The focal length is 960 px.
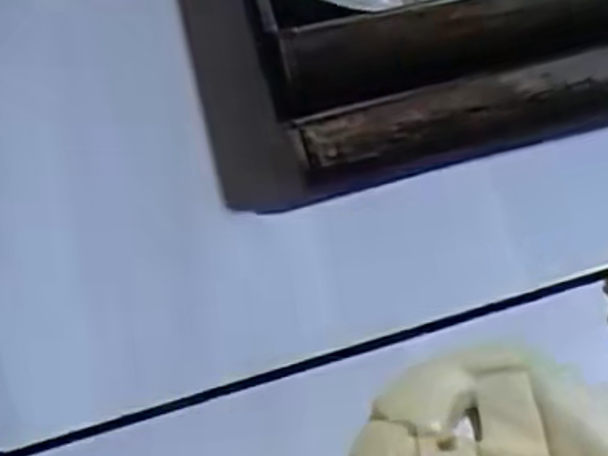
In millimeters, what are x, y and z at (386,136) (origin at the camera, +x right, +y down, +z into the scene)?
(49, -54, 566)

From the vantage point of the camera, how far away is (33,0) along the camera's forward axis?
1586 millimetres

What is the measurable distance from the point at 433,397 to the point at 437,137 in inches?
6.64

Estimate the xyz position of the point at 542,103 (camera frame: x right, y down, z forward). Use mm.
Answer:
(142, -74, 556)

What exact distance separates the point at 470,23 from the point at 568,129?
0.364 ft

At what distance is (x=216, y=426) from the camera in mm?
679

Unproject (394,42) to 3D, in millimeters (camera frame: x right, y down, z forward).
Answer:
(49, -99, 510)

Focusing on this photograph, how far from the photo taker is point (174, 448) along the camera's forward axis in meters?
0.688

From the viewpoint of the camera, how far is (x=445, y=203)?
1.929ft

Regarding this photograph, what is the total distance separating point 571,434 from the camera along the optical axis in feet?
1.499

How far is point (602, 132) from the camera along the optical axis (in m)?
0.570

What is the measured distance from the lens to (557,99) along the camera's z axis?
555 millimetres

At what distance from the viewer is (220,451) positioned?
2.255 feet

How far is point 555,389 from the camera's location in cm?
46.6
